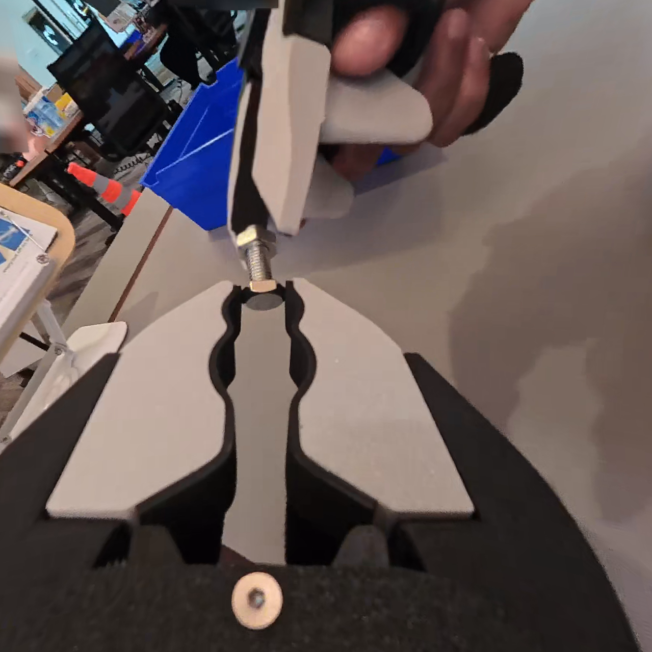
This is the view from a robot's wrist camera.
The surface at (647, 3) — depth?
That's 33.0 cm.

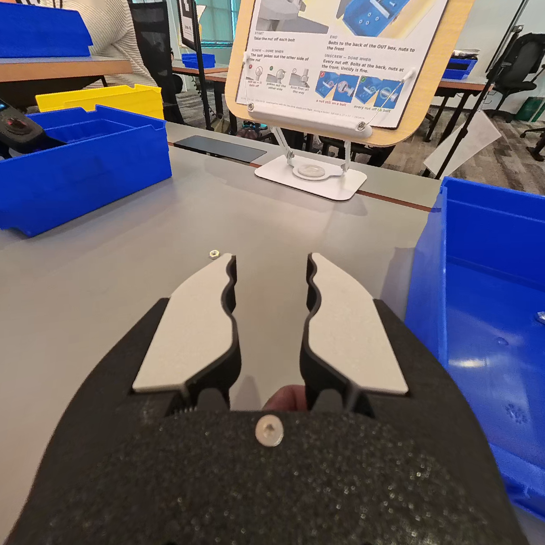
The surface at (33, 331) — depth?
That's 22.8 cm.

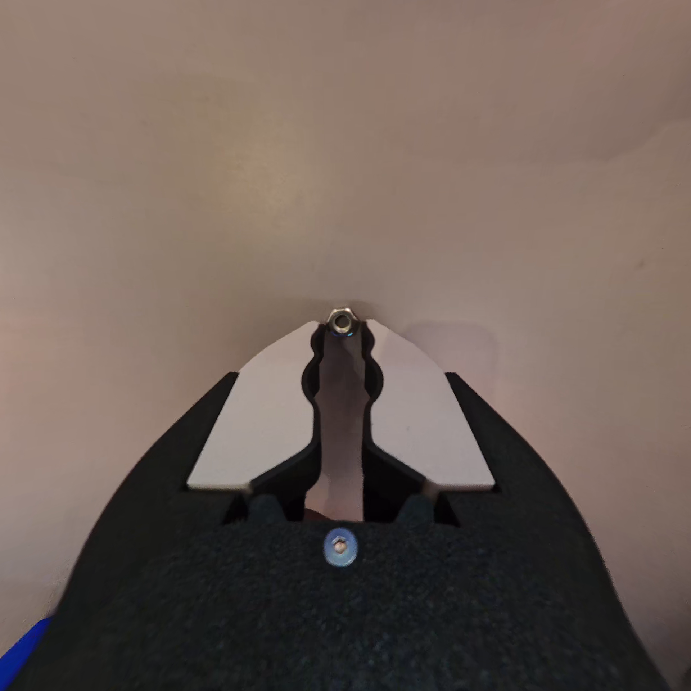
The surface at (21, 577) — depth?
That's 19.1 cm.

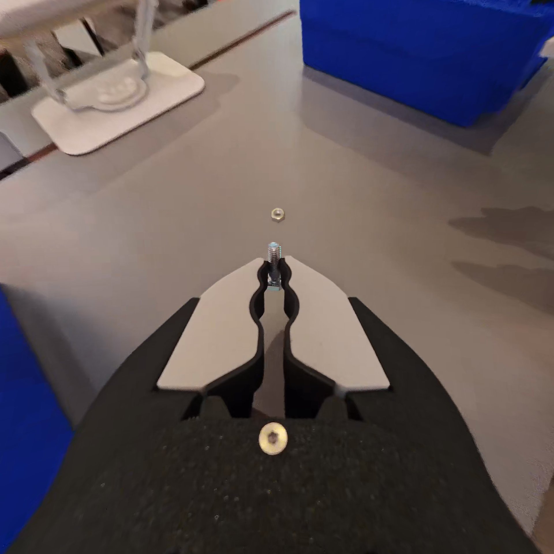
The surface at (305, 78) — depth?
That's 35.2 cm.

